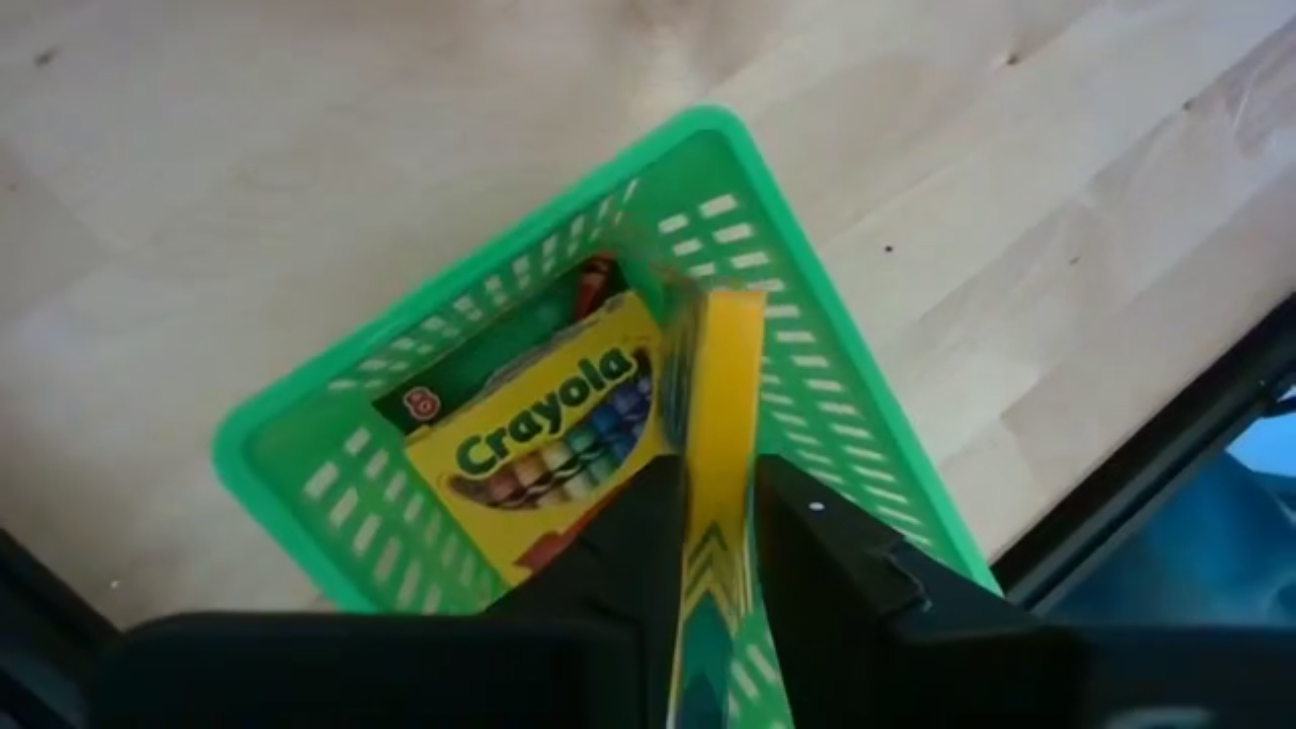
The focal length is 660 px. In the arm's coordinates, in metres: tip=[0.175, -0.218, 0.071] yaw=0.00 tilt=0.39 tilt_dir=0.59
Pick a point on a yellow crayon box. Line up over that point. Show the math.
Yellow crayon box: at (541, 446)
Going straight down, the gripper lands at: (714, 485)
Gap right in the image ≈ -0.019 m
Gap up in the image ≈ -0.008 m (measured parallel to the ground, though from here the point appears above the landing spot)
Image right, in the arm's axes = (cos(yaw), sin(yaw)) = (cos(0.00), sin(0.00)) = (1.000, 0.000)
Image up, in the arm's axes = (-sin(yaw), cos(yaw)) = (0.000, 1.000)
Move = gap right · image right + gap up · image up = -0.019 · (1.000, 0.000) + (-0.008) · (0.000, 1.000) = (-0.019, -0.008) m
Target = tip + move = (0.175, -0.218) + (-0.019, -0.008) = (0.156, -0.226) m
Length of the move = √((-0.019)² + (-0.008)²) = 0.021 m
Lined up before moving (within 0.02 m)? 0.021 ≥ 0.02, so no
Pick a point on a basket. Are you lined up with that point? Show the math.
Basket: at (681, 201)
Going straight down, the gripper lands at: (714, 485)
Gap right in the image ≈ 0.010 m (measured parallel to the ground, though from here the point appears left of the landing spot)
Gap up in the image ≈ 0.051 m
Image right, in the arm's axes = (cos(yaw), sin(yaw)) = (cos(0.00), sin(0.00)) = (1.000, 0.000)
Image up, in the arm's axes = (-sin(yaw), cos(yaw)) = (0.000, 1.000)
Move = gap right · image right + gap up · image up = 0.010 · (1.000, 0.000) + 0.051 · (0.000, 1.000) = (0.010, 0.051) m
Target = tip + move = (0.175, -0.218) + (0.010, 0.051) = (0.185, -0.167) m
Length of the move = √(0.010² + 0.051²) = 0.052 m
Lined up (within 0.02 m)? 0.052 ≥ 0.02, so no
